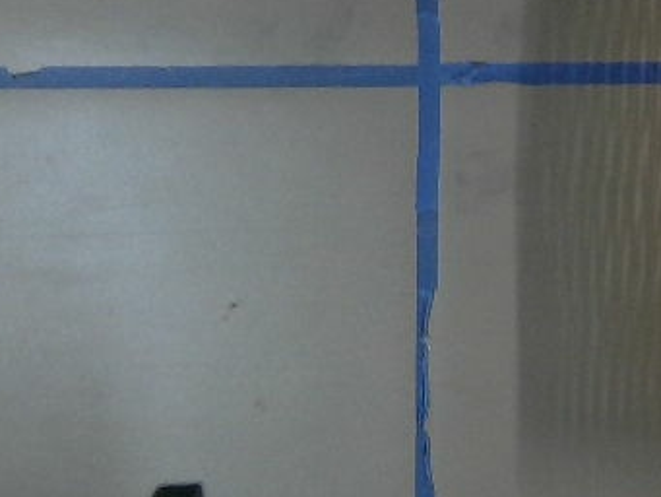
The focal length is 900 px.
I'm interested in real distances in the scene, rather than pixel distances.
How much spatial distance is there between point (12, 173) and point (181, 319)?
10.3 cm

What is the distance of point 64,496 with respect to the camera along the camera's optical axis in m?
0.477

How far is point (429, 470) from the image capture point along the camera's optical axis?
1.491 ft

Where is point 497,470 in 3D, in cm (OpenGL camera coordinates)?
(8.3, -11.0, -45.1)

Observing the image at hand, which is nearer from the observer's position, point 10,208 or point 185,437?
point 10,208

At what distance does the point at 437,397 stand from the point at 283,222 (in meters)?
0.114

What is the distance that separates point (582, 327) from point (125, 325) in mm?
218

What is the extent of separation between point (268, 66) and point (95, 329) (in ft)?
0.502

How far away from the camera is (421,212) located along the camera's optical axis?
1.358 feet

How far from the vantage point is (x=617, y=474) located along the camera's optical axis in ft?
1.465

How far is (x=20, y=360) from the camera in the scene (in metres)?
0.456

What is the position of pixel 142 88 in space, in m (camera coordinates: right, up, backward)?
(-0.084, 0.072, -0.408)

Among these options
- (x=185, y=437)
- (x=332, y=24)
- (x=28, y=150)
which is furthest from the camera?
(x=185, y=437)

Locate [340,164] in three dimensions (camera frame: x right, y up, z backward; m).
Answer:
(0.004, 0.039, -0.410)

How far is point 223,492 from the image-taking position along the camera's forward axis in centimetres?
46.9

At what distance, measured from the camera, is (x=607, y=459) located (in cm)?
44.4

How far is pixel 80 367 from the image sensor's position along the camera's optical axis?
0.454 metres

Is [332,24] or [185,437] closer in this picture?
[332,24]

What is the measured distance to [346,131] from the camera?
15.94 inches

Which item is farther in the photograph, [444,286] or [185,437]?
[185,437]

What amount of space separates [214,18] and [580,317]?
0.715 feet

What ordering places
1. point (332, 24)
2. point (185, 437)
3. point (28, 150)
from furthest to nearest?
1. point (185, 437)
2. point (28, 150)
3. point (332, 24)

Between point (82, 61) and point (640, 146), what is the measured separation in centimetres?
25.3
